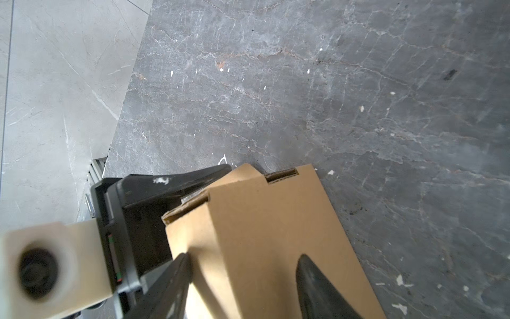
Find the left/right offset of the cardboard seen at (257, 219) relative to the tips of the gripper.
Answer: 0.3 inches right
How far is the cardboard in front of your fingers, counting only the gripper's forward direction?
Answer: 0.6 inches
